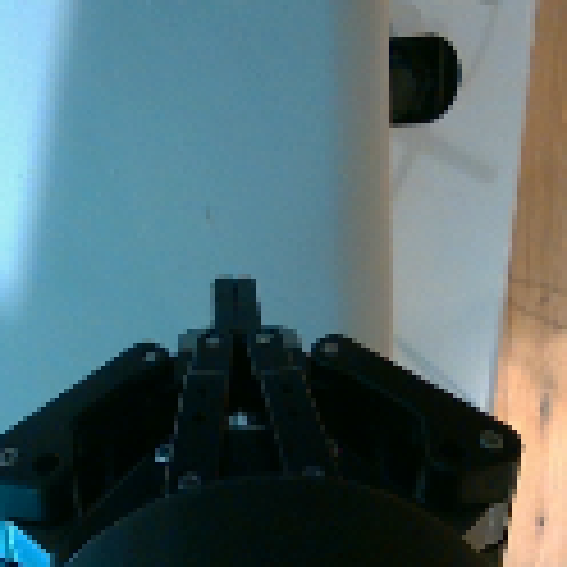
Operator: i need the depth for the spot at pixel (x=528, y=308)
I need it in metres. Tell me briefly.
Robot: That's 0.868 m.
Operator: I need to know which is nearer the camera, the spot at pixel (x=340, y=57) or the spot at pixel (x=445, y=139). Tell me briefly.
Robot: Looks like the spot at pixel (x=340, y=57).
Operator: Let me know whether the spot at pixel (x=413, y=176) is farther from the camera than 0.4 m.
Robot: Yep
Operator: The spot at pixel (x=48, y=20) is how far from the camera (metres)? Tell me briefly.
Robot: Roughly 0.243 m.
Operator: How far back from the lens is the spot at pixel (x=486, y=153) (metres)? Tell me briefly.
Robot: About 0.603 m from the camera.
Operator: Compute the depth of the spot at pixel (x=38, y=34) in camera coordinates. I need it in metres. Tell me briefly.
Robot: Somewhere near 0.242 m.
